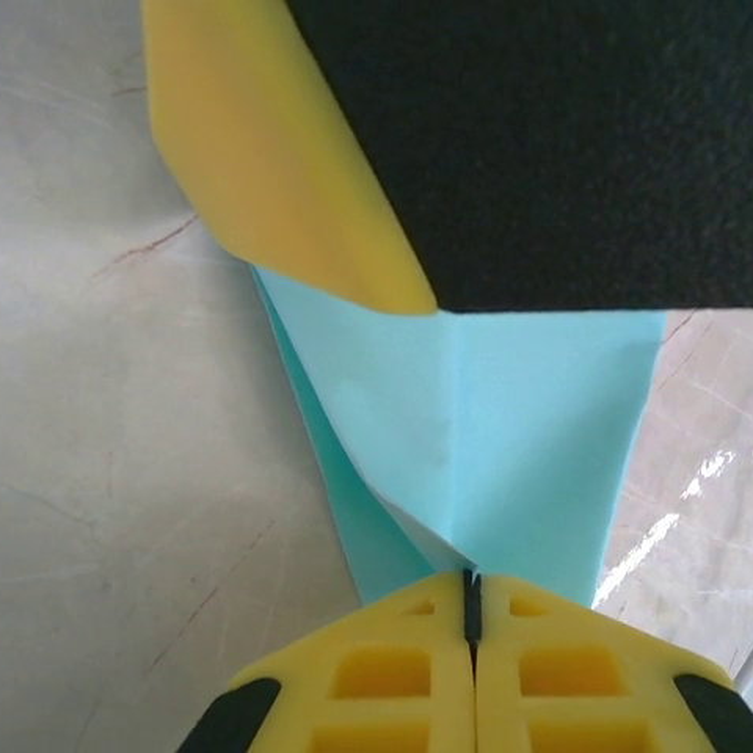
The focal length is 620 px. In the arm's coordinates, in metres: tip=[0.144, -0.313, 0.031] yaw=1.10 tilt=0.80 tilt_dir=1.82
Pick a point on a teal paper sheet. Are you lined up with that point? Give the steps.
Teal paper sheet: at (472, 435)
Spot straight below the gripper: (418, 587)
Offset right in the image: about 0.008 m
Offset up in the image: about 0.026 m
Image right, in the arm's axes = (cos(yaw), sin(yaw)) = (cos(1.10), sin(1.10)) = (0.454, 0.891)
Image up, in the arm's axes = (-sin(yaw), cos(yaw)) = (-0.891, 0.454)
Move = offset right * image right + offset up * image up = 0.008 * (0.454, 0.891) + 0.026 * (-0.891, 0.454) = (-0.020, 0.019) m
Target = tip + move = (0.144, -0.313) + (-0.020, 0.019) = (0.124, -0.294) m
Distance to move = sqrt((-0.020)^2 + 0.019^2) = 0.028 m
Lined up (within 0.02 m)? 0.028 >= 0.02, so no
